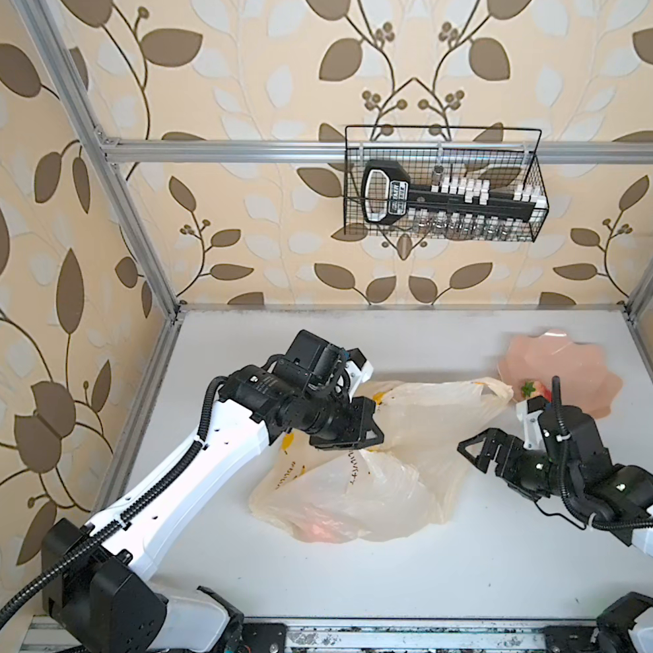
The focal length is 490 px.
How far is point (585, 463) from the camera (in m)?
0.602
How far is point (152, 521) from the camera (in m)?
0.434
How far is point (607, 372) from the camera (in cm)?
106.6
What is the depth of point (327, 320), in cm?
122.2
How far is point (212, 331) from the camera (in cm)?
120.9
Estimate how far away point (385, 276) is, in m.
1.198
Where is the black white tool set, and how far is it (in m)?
(430, 205), 0.854 m
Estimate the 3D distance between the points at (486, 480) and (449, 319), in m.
0.441
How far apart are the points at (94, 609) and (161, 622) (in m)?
0.083
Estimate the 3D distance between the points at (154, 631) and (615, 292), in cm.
119.9
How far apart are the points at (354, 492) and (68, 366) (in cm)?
56.4
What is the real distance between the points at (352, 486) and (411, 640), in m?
0.265
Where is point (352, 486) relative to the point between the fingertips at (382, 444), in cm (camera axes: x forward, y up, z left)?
0.1, -6.6, 4.7
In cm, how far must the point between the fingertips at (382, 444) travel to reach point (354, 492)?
8.8
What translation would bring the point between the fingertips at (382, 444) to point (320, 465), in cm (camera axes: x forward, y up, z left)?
2.8, -4.0, 9.8
